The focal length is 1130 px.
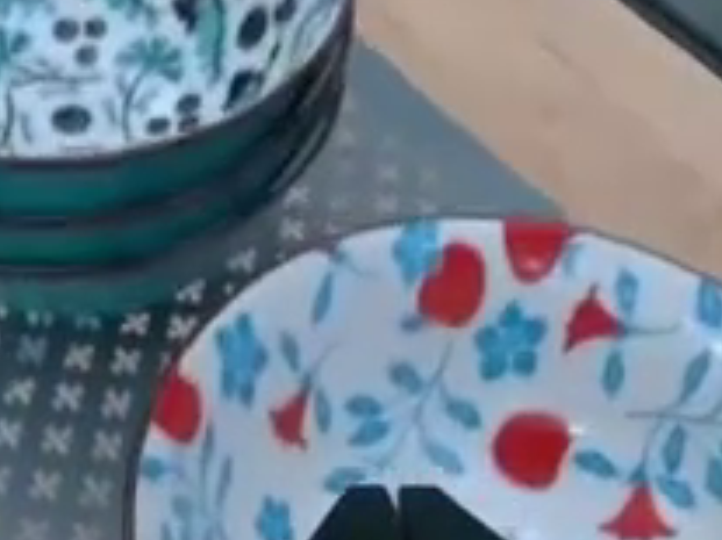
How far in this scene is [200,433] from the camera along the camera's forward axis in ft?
0.535

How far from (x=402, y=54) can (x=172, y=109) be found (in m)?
0.315

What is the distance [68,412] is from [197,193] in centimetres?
7.5

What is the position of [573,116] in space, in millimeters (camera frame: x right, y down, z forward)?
(98, -71, 541)

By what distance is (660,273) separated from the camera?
19.1cm

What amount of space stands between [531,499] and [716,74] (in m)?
0.415

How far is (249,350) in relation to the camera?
17.3 centimetres

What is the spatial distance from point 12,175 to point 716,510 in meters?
0.132

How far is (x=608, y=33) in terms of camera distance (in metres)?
0.580

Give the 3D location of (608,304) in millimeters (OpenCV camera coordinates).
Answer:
(42, 6, 195)

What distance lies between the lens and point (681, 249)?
19.52 inches

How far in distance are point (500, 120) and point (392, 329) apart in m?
0.356

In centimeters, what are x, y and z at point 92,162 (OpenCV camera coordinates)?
(-4.5, -1.8, 18.8)

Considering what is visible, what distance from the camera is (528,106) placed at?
0.543 metres

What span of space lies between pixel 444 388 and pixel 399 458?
0.049 feet

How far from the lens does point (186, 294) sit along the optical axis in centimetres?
27.3

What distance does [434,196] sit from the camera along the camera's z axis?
0.978ft

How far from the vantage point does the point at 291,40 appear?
9.30 inches
